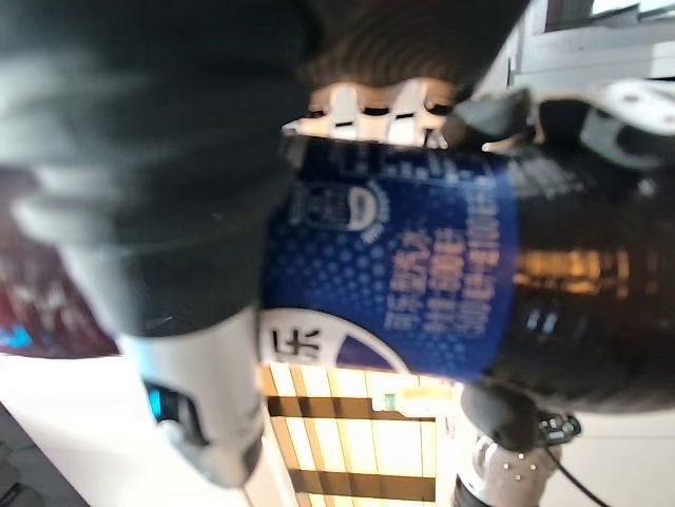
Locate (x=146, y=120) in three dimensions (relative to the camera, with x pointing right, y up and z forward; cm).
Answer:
(-2.2, 1.9, 4.2)

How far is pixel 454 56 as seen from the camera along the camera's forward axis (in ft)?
0.206

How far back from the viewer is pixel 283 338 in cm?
6.8

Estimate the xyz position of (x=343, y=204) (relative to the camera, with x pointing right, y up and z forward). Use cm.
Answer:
(0.4, 1.2, 6.3)

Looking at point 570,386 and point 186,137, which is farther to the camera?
point 570,386

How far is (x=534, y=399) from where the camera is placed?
0.075m

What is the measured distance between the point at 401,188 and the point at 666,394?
0.065 metres

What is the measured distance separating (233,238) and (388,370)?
40mm

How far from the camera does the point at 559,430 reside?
0.239m

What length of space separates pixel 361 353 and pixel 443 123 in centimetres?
5.5

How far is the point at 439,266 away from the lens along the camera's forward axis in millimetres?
61

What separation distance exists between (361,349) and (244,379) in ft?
0.082

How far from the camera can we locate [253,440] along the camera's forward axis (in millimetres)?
79

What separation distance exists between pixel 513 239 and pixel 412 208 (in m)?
0.018

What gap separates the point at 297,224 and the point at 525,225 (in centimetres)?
4.1

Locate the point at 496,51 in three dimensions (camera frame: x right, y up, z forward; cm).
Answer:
(3.4, 4.3, 6.5)

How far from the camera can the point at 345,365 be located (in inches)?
2.72

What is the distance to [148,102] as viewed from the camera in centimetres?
4.1

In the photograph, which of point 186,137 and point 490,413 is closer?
point 186,137

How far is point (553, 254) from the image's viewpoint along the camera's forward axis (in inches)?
2.32
